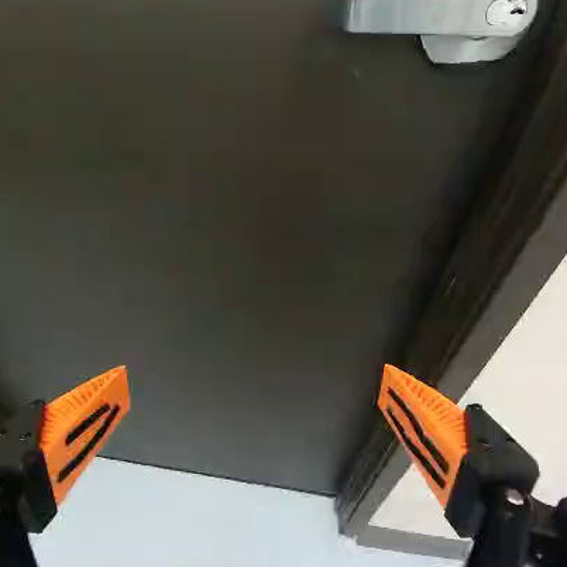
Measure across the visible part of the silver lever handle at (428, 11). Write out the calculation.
Real span ≈ 12.9 cm
Endpoints: (344, 15), (536, 8)
Apparent span = √((536 - 344)² + (15 - 8)²) = 192 px
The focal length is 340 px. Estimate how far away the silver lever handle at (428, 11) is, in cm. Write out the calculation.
Distance from the camera = focal length · real span / apparent span = 340 · 12.9 / 192 = 22.8 cm
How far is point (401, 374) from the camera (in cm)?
16.5
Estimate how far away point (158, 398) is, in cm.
65.4
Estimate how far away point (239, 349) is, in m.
0.523
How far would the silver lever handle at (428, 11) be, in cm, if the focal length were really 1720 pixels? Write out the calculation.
Distance from the camera = focal length · real span / apparent span = 1720 · 12.9 / 192 = 115.6 cm
